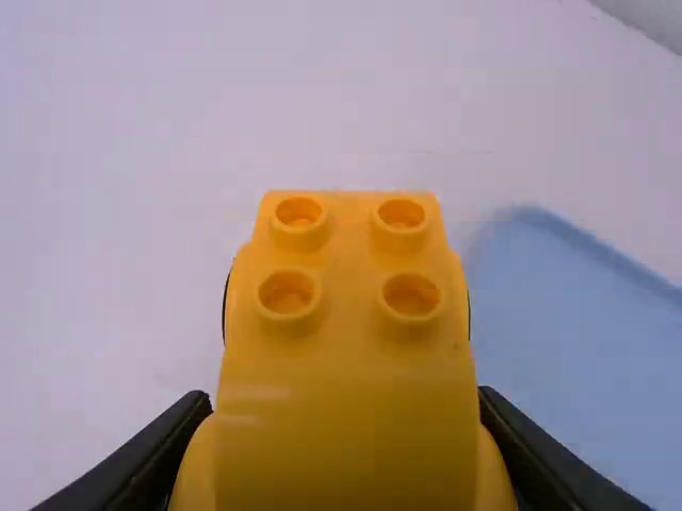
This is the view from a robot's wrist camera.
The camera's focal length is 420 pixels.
vertical fingertip jog to the taxi at (346,352) in wrist frame: Up by 1.2 inches.
